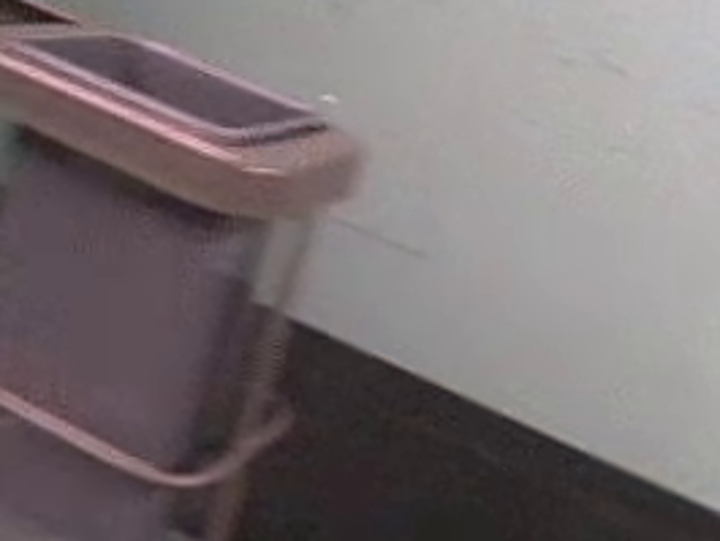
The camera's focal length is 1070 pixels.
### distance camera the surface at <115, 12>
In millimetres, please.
880

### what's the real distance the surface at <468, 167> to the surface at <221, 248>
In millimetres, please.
586

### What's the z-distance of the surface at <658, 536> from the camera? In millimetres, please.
461

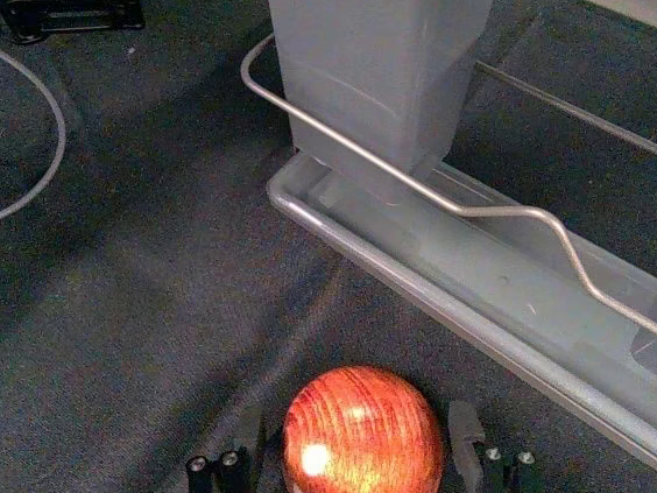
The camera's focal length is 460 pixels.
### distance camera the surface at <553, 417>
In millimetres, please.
189

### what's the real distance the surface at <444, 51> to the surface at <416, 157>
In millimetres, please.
42

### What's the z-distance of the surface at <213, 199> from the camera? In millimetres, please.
245

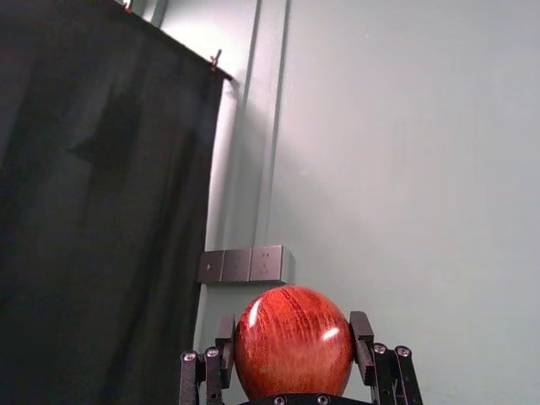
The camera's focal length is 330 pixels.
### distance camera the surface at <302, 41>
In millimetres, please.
1082

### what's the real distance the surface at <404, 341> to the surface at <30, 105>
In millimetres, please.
955

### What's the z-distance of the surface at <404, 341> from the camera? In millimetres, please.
642

